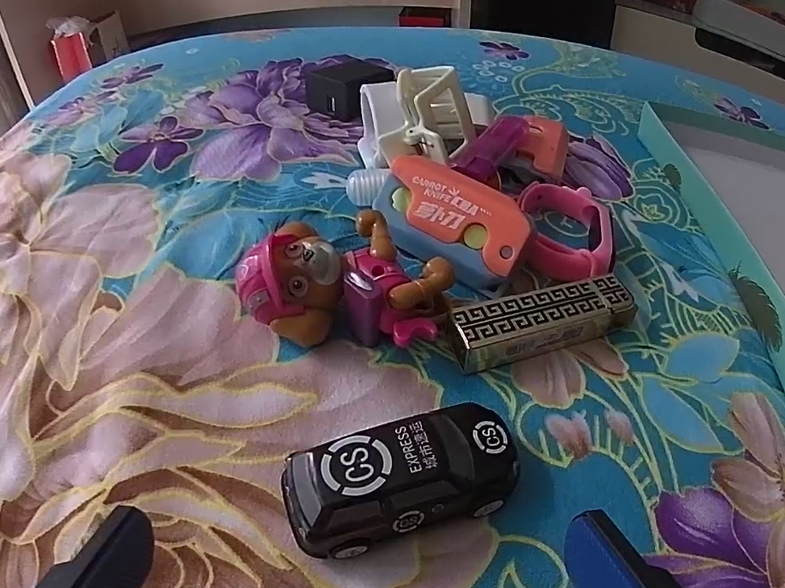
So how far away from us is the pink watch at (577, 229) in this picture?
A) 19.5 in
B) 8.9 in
B
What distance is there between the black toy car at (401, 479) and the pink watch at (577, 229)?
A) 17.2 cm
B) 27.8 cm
A
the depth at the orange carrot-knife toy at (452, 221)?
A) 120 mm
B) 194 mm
B
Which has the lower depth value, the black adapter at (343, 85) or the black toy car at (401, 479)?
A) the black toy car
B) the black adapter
A
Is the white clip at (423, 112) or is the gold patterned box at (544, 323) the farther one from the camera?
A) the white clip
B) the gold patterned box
A
